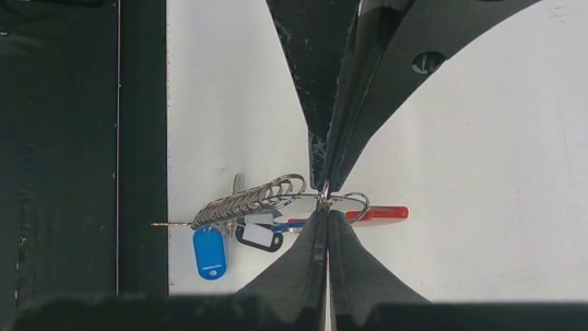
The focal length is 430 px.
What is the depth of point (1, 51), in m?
0.314
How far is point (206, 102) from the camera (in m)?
0.365
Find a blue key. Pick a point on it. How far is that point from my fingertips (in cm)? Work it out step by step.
Where the fingertips would meet: at (327, 222), depth ≈ 14.9 cm
Blue key: at (210, 243), depth ≈ 33.6 cm
Forward = object depth − fingertip depth = 33.6 − 14.9 = 18.7 cm
Right of the fingertips ≈ -9.4 cm
Down from the fingertips ≈ 3.9 cm
Total distance = √(forward² + right² + down²) = √(18.7² + (-9.4)² + 3.9²) = 21.3 cm
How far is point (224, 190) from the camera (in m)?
0.357
